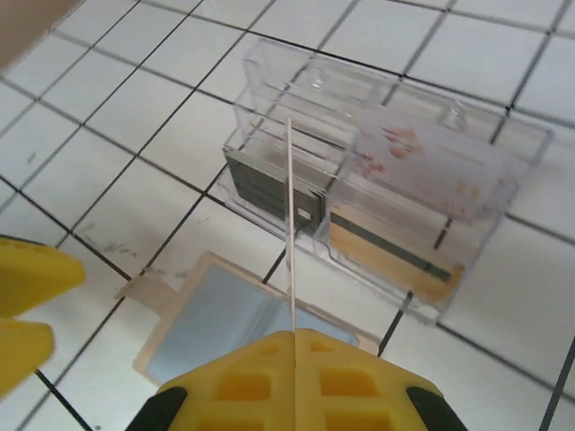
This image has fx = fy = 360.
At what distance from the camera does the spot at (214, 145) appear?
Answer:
35.5 cm
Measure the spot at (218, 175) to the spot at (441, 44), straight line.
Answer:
25.6 cm
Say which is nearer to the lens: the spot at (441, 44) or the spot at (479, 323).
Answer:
The spot at (479, 323)
